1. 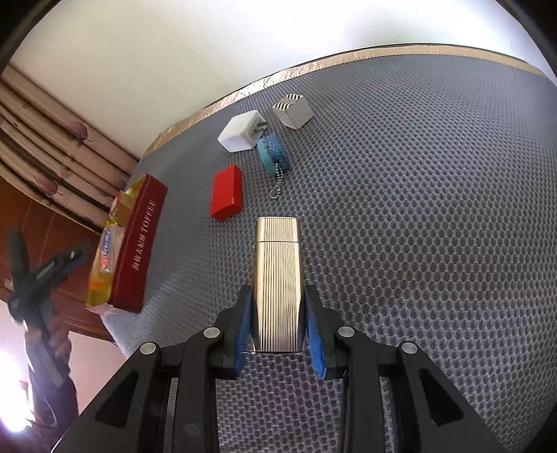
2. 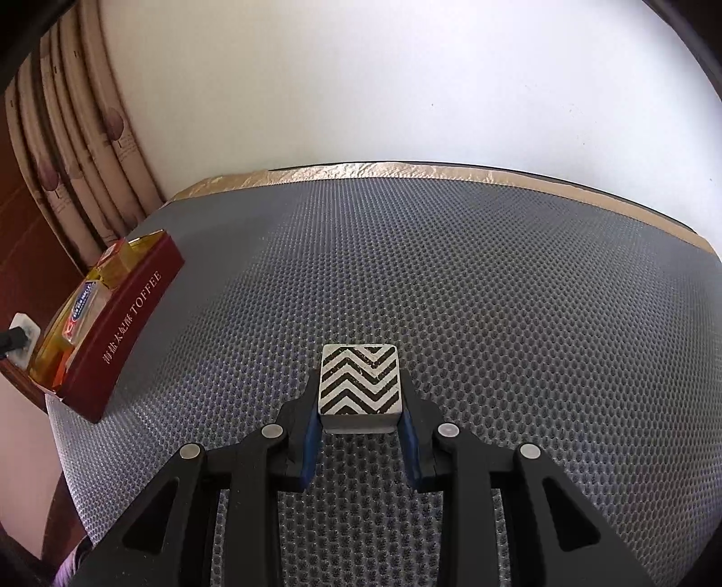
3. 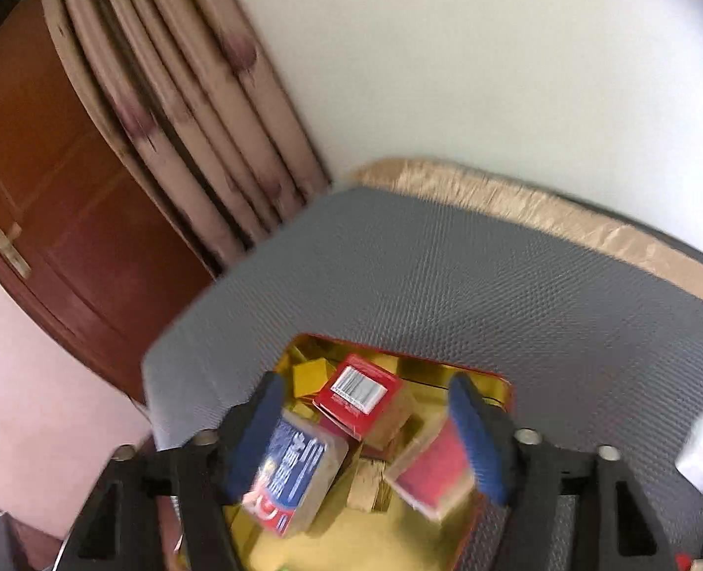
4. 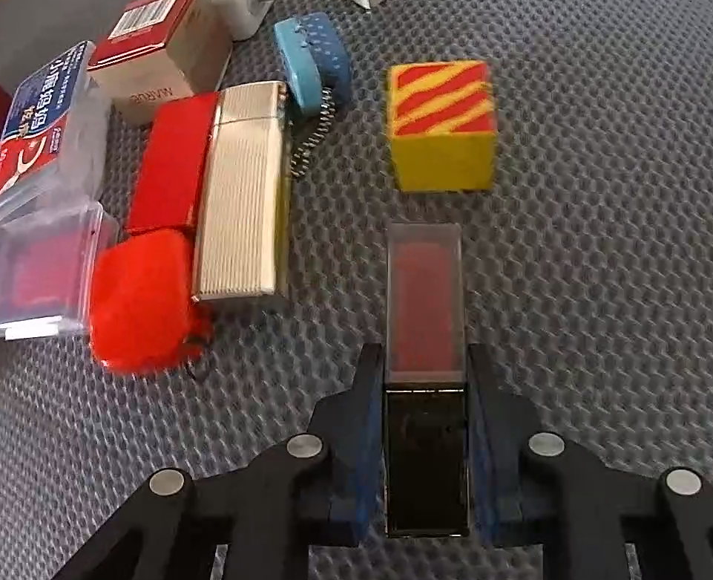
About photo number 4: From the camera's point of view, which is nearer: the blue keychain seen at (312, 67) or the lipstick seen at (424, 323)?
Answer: The lipstick.
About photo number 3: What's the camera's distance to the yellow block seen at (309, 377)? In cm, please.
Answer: 25.0 cm.
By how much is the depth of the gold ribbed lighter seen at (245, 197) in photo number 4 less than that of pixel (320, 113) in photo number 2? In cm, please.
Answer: 24.5 cm.
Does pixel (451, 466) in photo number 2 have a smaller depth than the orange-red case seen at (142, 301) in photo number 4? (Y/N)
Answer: Y.
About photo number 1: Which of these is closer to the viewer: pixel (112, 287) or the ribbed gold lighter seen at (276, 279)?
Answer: The ribbed gold lighter seen at (276, 279).
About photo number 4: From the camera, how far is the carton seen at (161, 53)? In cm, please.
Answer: 14.2 cm.
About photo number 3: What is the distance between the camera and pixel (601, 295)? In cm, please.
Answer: 21.9 cm.
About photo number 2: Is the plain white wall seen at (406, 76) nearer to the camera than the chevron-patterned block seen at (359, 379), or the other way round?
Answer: The chevron-patterned block.
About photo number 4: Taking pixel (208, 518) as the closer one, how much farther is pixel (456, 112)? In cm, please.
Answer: 4.5 cm.
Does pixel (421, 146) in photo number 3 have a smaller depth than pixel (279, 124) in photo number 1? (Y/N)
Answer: N.
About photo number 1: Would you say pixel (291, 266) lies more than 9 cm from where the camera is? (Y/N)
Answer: Y.
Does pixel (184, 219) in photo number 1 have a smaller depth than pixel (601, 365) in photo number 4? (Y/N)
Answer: N.
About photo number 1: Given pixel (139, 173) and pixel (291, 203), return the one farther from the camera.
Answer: Pixel (139, 173).
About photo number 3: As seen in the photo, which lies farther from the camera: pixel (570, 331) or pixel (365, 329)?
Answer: Pixel (365, 329).
